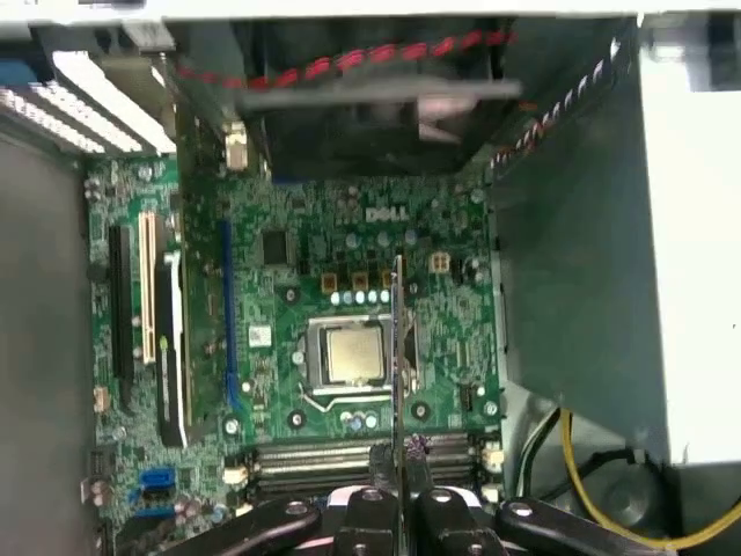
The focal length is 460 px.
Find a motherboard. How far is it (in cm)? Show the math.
Pixel: (243, 323)
Edges: (93, 351), (493, 327)
Apparent size = sqrt((493 - 93)^2 + (351 - 327)^2) = 401 px
Real size ≈ 24.3 cm
Depth = focal length * real size / apparent size = 460 * 24.3 / 401 = 27.9 cm
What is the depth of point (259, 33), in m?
0.14
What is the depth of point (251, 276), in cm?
28.0
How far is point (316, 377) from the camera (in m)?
0.27
